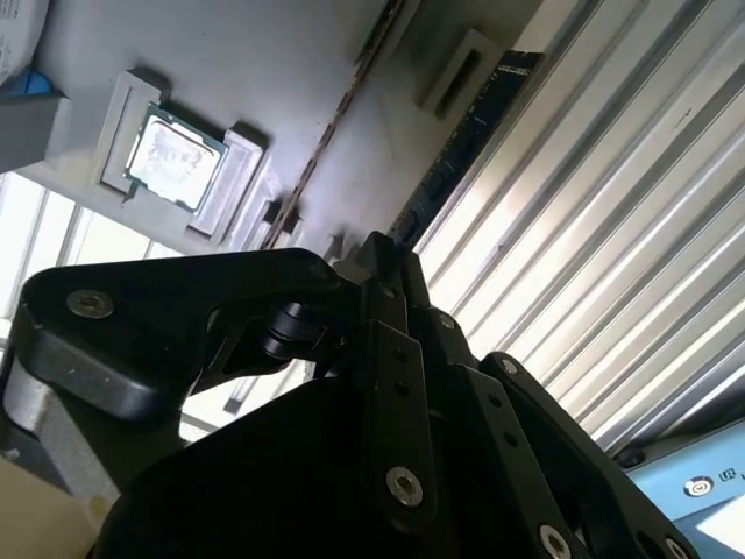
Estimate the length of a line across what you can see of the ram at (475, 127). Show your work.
True span ≈ 7.1 cm
Edge pixels: (399, 243), (526, 52)
Span in the image = √((526 − 399)² + (243 − 52)²) = 229 px
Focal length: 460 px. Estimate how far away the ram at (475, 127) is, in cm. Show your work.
Distance = focal length × true span / span in the image = 460 × 7.1 / 229 = 14.3 cm
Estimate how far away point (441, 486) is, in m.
0.072
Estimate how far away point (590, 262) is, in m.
0.249
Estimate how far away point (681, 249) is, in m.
0.246
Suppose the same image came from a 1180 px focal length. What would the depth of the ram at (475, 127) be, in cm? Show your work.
Distance = focal length × true span / span in the image = 1180 × 7.1 / 229 = 36.6 cm
